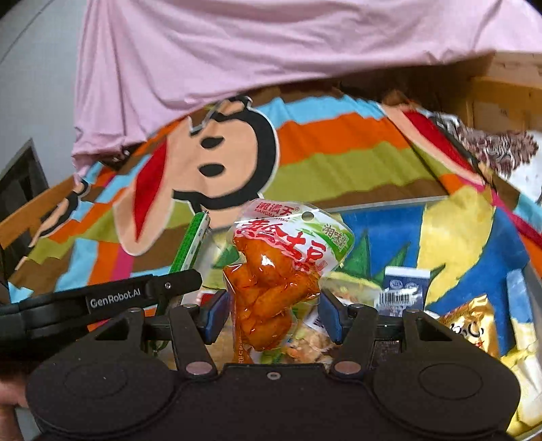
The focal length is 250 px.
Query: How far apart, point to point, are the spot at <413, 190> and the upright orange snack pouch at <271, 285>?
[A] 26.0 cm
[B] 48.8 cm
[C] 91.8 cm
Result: [A]
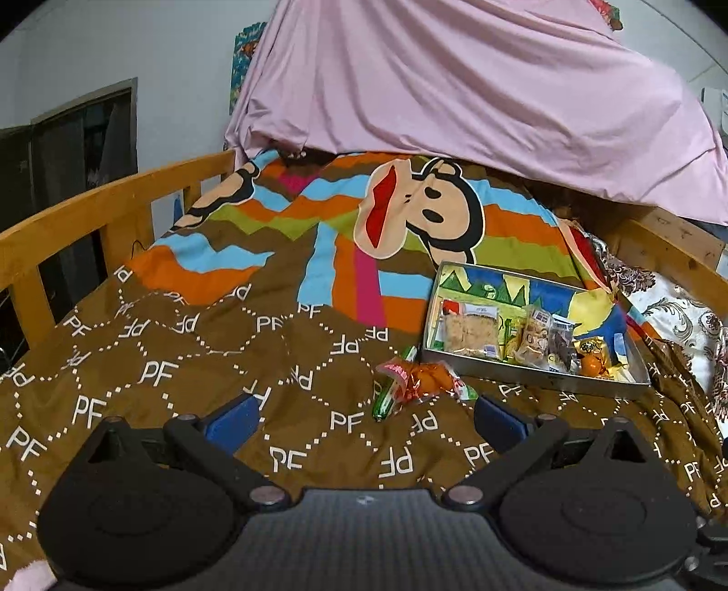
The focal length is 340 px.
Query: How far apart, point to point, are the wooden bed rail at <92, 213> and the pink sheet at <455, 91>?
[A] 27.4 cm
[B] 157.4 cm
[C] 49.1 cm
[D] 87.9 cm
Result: [D]
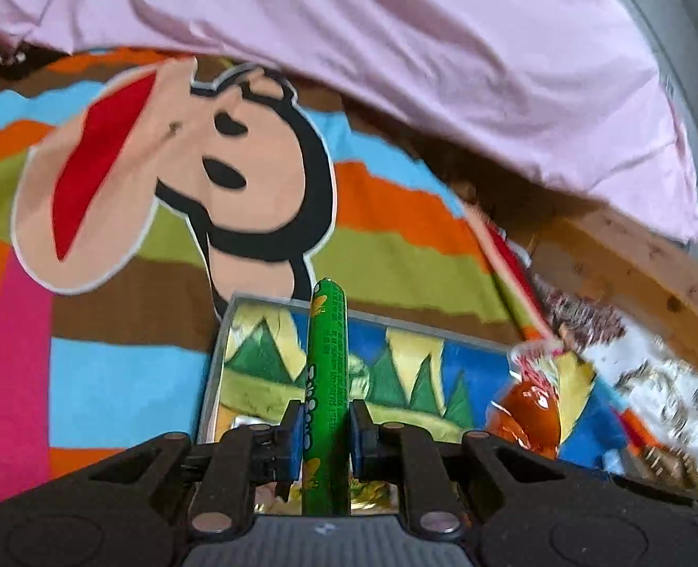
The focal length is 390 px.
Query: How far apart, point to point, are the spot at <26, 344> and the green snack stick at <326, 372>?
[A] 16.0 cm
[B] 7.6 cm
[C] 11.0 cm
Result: [A]
